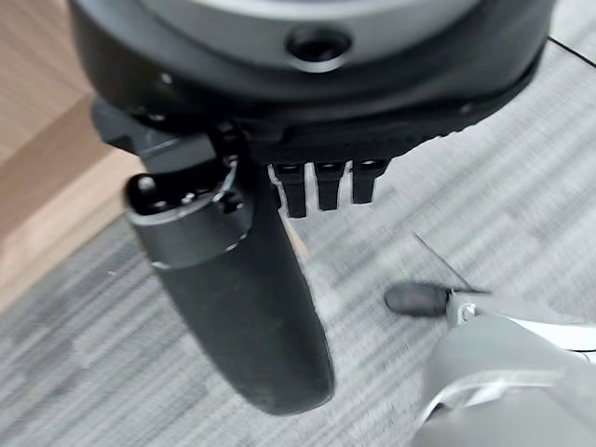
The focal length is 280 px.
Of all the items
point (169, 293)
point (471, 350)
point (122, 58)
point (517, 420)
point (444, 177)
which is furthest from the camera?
point (444, 177)

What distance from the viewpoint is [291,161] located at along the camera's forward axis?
7.0cm

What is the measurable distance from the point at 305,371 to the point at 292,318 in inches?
0.83

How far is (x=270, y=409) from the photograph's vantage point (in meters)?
0.09

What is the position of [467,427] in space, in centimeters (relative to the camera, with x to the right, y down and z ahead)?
(9.1, 10.5, 15.1)

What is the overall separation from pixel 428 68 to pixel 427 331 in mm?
564

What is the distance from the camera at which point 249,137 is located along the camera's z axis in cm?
6.0

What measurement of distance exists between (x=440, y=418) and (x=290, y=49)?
204 millimetres

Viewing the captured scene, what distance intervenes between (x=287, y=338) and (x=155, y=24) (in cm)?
7.6

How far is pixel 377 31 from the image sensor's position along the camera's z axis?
0.04 metres

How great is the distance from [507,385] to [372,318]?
0.40 metres

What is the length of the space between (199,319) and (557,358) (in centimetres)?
19.7

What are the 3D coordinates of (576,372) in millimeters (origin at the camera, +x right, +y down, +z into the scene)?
(145, 73, 144)

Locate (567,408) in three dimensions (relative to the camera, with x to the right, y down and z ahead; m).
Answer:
(0.131, 0.085, 0.134)

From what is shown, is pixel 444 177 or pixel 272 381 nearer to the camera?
pixel 272 381

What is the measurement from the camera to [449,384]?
176 millimetres

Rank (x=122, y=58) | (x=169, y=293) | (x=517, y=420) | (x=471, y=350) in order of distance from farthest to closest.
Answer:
(x=471, y=350) > (x=517, y=420) > (x=169, y=293) > (x=122, y=58)

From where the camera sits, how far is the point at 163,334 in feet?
1.97

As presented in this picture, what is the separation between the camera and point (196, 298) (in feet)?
0.22

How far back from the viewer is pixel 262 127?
57mm

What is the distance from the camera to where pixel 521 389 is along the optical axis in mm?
156

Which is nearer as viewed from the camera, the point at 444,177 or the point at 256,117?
the point at 256,117

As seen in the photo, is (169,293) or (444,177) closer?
(169,293)
